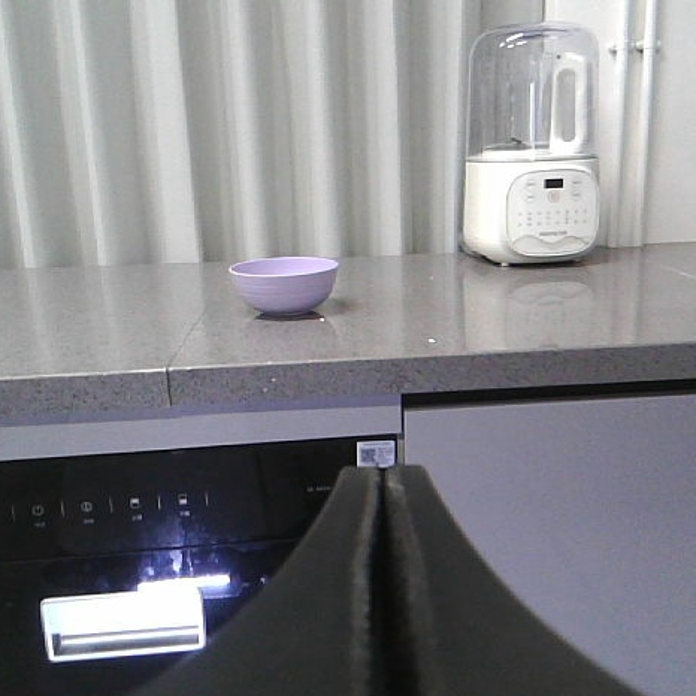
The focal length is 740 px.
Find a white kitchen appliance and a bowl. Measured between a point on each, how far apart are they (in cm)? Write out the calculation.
White kitchen appliance: pixel (532, 78), depth ~ 117.3 cm
Bowl: pixel (281, 284), depth ~ 84.6 cm
Gap in the image plane ~ 49.3 cm
Depth gap = 117.3 - 84.6 = 32.7 cm
Straight-line distance = sqrt(gap in the image plane**2 + depth gap**2) = sqrt(49.3**2 + 32.7**2) = 59.2 cm
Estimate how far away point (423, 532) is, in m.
0.097
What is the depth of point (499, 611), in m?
0.078
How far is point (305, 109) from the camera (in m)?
1.271
